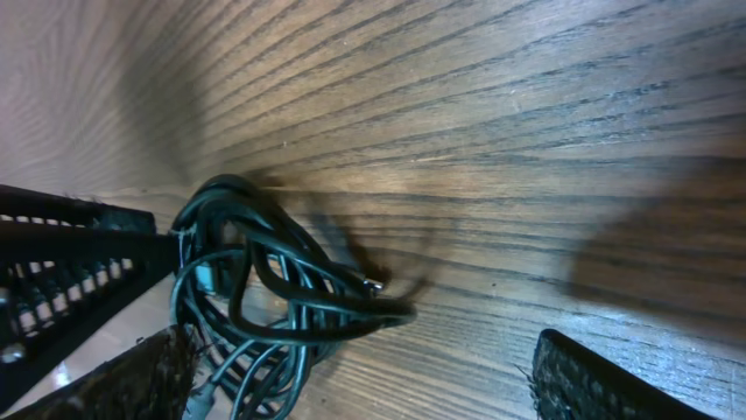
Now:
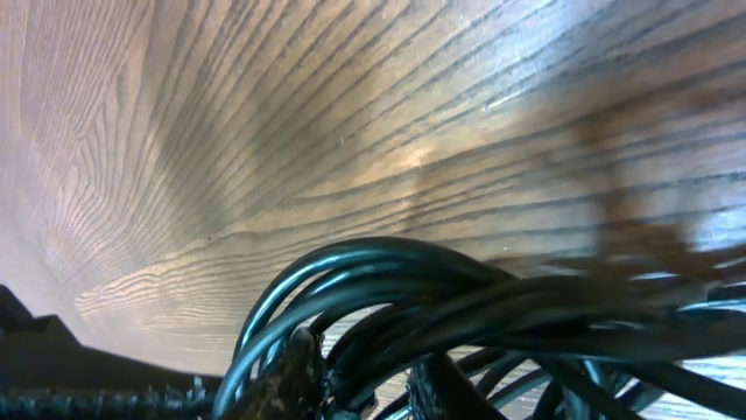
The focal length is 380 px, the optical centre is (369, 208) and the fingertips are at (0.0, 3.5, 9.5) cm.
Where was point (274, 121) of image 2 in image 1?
[226, 103]
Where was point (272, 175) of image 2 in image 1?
[214, 152]
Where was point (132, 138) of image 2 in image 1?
[85, 66]
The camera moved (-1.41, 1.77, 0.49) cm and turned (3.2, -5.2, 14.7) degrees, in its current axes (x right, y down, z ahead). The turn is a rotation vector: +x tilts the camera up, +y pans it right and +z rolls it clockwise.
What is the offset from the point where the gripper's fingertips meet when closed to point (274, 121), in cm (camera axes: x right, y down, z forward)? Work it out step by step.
Same point in image 1: (226, 103)
Lens distortion: small
Without the rotation = (226, 103) rotated by (-3.2, 5.2, -14.7) degrees = (247, 162)
Shift in y = 162 − 121 = 41 px
Pixels from centre = 162 − 208 = -46 px
Depth = (focal length × move down − pixels from centre × move ahead) ÷ shift = (380 × 1.77 − (-46) × 0.49) ÷ 41 = (672.6 − (-22.54)) ÷ 41 = 695.14 ÷ 41 = 17.0 cm
Right of the camera = (x − centre x) × depth ÷ focal length = (274 − 369) × 17.0 ÷ 380 = -4.2 cm
Down from the camera = (y − centre y) × depth ÷ focal length = (121 − 208) × 17.0 ÷ 380 = -3.9 cm
Offset = (right, down, depth) − fingertips = (-4.2, -3.9, 17.0) − (0.0, 3.5, 9.5) = (-4.2, -7.4, 7.5) cm
Between the fingers? no
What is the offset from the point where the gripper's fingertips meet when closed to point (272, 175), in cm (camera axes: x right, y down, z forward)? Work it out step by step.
Same point in image 1: (214, 152)
Lens distortion: small
Without the rotation = (214, 152) rotated by (-3.2, 5.2, -14.7) degrees = (247, 210)
Shift in y = 210 − 175 = 35 px
Pixels from centre = 210 − 208 = 2 px
Depth = (focal length × move down − pixels from centre × move ahead) ÷ shift = (380 × 1.77 − 2 × 0.49) ÷ 35 = (672.6 − 0.98) ÷ 35 = 671.62 ÷ 35 = 19.2 cm
Right of the camera = (x − centre x) × depth ÷ focal length = (272 − 369) × 19.2 ÷ 380 = -4.9 cm
Down from the camera = (y − centre y) × depth ÷ focal length = (175 − 208) × 19.2 ÷ 380 = -1.7 cm
Offset = (right, down, depth) − fingertips = (-4.9, -1.7, 19.2) − (0.0, 3.5, 9.5) = (-4.9, -5.2, 9.7) cm
Between the fingers? no
